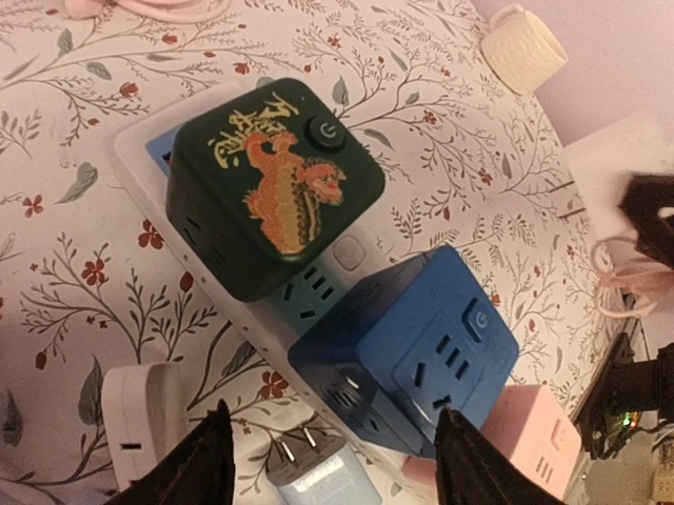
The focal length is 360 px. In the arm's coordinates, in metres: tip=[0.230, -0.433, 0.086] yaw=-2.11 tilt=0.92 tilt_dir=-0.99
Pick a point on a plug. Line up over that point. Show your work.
Plug: pixel (319, 470)
Going straight down, the gripper lands at: (253, 405)
Gap right in the image ~ 0.022 m
Gap up in the image ~ -0.030 m
Image right, in the arm's axes = (cos(yaw), sin(yaw)) = (cos(-2.11), sin(-2.11)) = (-0.513, -0.858)
Image up, in the arm's axes = (-sin(yaw), cos(yaw)) = (0.858, -0.513)
Move = gap right * image right + gap up * image up = 0.022 * (-0.513, -0.858) + (-0.030) * (0.858, -0.513) = (-0.037, -0.003) m
Target = tip + move = (0.230, -0.433) + (-0.037, -0.003) = (0.193, -0.436) m
Length of the move = sqrt((-0.037)**2 + (-0.003)**2) = 0.037 m
Lined up to begin with (within 0.02 m)? 0.037 >= 0.02, so no
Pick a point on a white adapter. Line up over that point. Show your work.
White adapter: pixel (143, 405)
Going straight down, the gripper lands at: (253, 405)
Gap right in the image ~ -0.053 m
Gap up in the image ~ 0.002 m
Image right, in the arm's axes = (cos(yaw), sin(yaw)) = (cos(-2.11), sin(-2.11)) = (-0.513, -0.858)
Image up, in the arm's axes = (-sin(yaw), cos(yaw)) = (0.858, -0.513)
Move = gap right * image right + gap up * image up = -0.053 * (-0.513, -0.858) + 0.002 * (0.858, -0.513) = (0.029, 0.044) m
Target = tip + move = (0.230, -0.433) + (0.029, 0.044) = (0.259, -0.389) m
Length of the move = sqrt(0.029**2 + 0.044**2) = 0.053 m
Lined up to begin with (within 0.02 m)? 0.053 >= 0.02, so no
